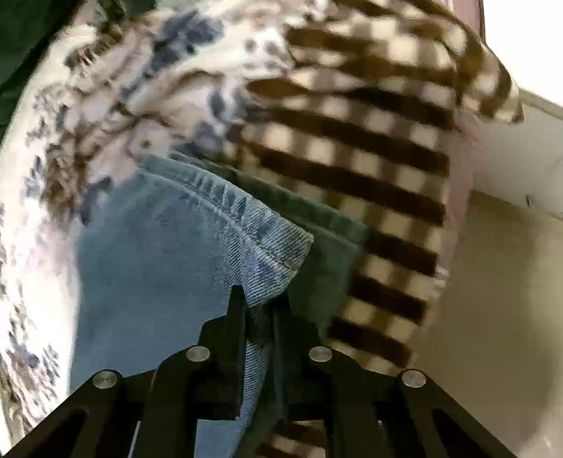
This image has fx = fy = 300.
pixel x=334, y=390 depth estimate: 60 mm
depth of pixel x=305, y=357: 73 mm
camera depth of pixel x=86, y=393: 53 mm
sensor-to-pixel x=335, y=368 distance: 68 mm
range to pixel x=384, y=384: 64 mm
